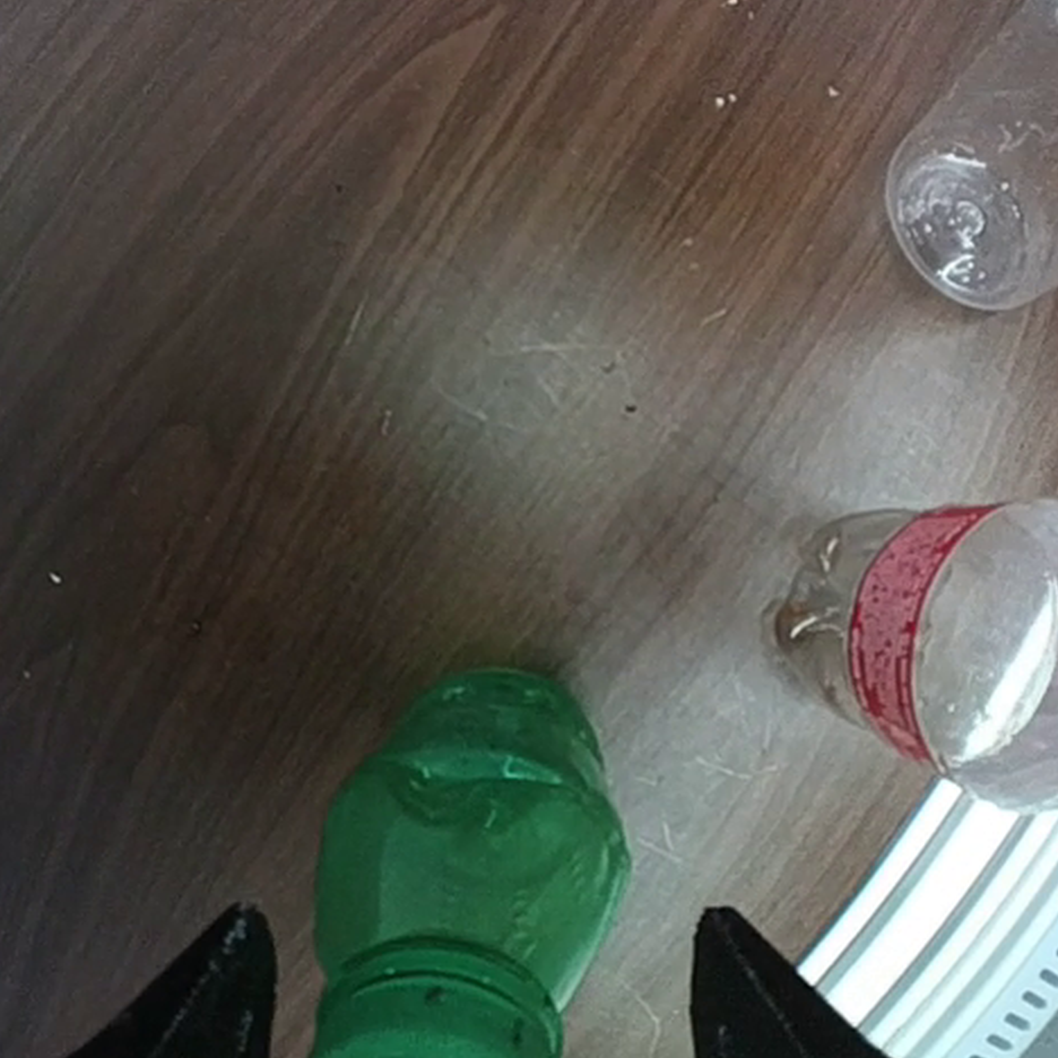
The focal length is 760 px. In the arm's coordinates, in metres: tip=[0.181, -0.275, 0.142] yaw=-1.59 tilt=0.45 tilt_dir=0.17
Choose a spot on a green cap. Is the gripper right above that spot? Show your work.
Green cap: at (421, 1007)
Spot straight below the gripper: (482, 948)
Offset right in the picture ≈ -0.006 m
Offset up in the picture ≈ -0.002 m
Picture right, in the arm's axes = (cos(yaw), sin(yaw)) = (cos(-1.59), sin(-1.59)) = (-0.019, -1.000)
Picture up, in the arm's axes = (-sin(yaw), cos(yaw)) = (1.000, -0.019)
Move = offset right * picture right + offset up * picture up = -0.006 * (-0.019, -1.000) + (-0.002) * (1.000, -0.019) = (-0.002, 0.006) m
New position = tip + move = (0.181, -0.275) + (-0.002, 0.006) = (0.179, -0.269) m
Length of the move = sqrt((-0.002)^2 + 0.006^2) = 0.006 m
Lined up (within 0.02 m)? 0.006 < 0.02, so yes
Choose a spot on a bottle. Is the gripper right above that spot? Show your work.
Bottle: at (1000, 638)
Spot straight below the gripper: (482, 948)
Offset right in the picture ≈ 0.084 m
Offset up in the picture ≈ 0.039 m
Picture right, in the arm's axes = (cos(yaw), sin(yaw)) = (cos(-1.59), sin(-1.59)) = (-0.019, -1.000)
Picture up, in the arm's axes = (-sin(yaw), cos(yaw)) = (1.000, -0.019)
Move = offset right * picture right + offset up * picture up = 0.084 * (-0.019, -1.000) + 0.039 * (1.000, -0.019) = (0.037, -0.085) m
New position = tip + move = (0.181, -0.275) + (0.037, -0.085) = (0.218, -0.360) m
Length of the move = sqrt(0.037^2 + (-0.085)^2) = 0.093 m
Lined up (within 0.02 m)? 0.093 >= 0.02, so no
